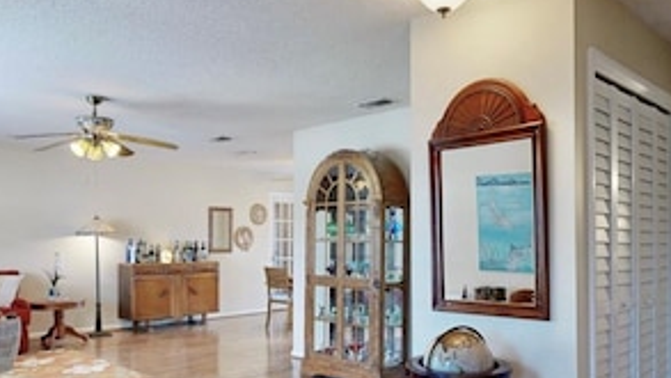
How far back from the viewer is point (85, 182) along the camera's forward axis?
856 centimetres

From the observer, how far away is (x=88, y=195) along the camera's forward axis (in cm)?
858

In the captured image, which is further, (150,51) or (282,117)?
(282,117)

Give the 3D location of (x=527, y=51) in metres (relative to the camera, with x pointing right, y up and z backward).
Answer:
(0.88, 0.62, -2.88)

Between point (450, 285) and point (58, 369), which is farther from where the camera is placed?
point (58, 369)

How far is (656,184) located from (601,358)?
122 centimetres

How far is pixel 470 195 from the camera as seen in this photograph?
305 centimetres

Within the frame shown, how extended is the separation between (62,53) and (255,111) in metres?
1.94

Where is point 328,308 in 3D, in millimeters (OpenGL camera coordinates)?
(-55, -1105, -5635)

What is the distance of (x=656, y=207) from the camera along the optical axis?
3534 mm

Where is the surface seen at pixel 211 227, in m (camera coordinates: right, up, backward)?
(-1.94, -0.65, -9.87)

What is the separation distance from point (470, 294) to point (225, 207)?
24.5 ft

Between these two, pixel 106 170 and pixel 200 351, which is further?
pixel 106 170

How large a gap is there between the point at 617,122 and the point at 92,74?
3.43 metres

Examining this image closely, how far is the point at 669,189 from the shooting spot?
370 centimetres

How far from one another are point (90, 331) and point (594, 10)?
24.5 feet

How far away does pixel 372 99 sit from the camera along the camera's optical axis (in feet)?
17.1

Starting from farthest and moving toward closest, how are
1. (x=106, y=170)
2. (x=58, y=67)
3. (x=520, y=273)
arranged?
1. (x=106, y=170)
2. (x=58, y=67)
3. (x=520, y=273)

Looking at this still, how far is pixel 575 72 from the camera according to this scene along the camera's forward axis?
273 cm

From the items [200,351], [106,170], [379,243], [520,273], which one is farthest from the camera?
[106,170]

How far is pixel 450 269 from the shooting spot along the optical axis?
3.10m

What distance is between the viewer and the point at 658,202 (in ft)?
11.7

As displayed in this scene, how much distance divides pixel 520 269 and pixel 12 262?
7035 millimetres
